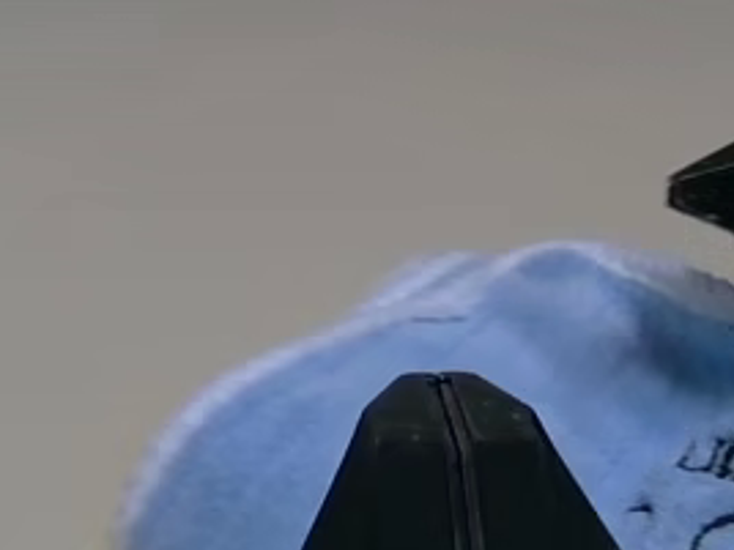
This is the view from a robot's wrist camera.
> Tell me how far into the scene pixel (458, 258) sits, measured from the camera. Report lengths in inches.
That's 12.5 inches.
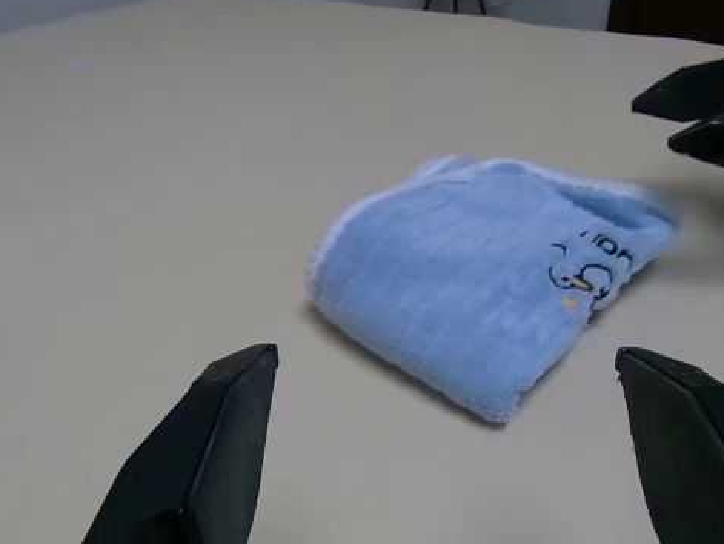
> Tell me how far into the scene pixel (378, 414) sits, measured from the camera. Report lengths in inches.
That's 9.8 inches.
